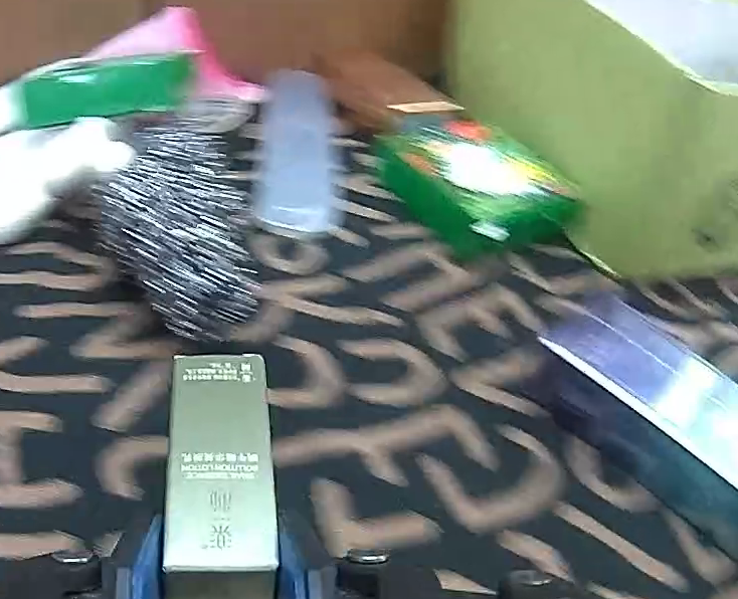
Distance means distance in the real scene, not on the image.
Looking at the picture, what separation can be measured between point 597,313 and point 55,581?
177 millimetres

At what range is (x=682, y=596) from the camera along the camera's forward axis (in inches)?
6.76

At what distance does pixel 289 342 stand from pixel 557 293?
103 mm

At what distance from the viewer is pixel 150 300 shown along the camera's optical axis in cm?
21.7

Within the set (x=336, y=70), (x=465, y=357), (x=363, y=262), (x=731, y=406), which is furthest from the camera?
(x=336, y=70)

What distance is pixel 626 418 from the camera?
196 millimetres

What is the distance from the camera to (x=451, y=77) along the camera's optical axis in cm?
37.1

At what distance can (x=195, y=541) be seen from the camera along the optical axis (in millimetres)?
120

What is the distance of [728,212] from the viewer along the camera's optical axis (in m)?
0.27

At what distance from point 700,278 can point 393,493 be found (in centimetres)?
18.2

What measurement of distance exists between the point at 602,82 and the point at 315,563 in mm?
220

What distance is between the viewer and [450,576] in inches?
6.54

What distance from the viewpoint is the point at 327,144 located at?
0.994 feet

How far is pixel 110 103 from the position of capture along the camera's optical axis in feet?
0.84

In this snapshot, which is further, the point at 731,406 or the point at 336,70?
the point at 336,70

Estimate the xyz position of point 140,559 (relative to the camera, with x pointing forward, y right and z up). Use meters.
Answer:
(0.105, -0.034, -0.040)

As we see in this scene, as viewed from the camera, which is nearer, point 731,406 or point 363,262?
point 731,406

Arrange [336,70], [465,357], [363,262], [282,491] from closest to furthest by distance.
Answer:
1. [282,491]
2. [465,357]
3. [363,262]
4. [336,70]

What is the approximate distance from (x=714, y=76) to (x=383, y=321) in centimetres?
33.3

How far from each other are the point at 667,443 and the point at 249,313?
0.418ft

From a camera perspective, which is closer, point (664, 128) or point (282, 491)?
point (282, 491)

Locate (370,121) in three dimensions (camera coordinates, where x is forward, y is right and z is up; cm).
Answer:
(32.1, 0.2, 7.8)

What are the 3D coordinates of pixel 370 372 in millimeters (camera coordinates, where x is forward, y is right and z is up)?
(214, 1, -21)
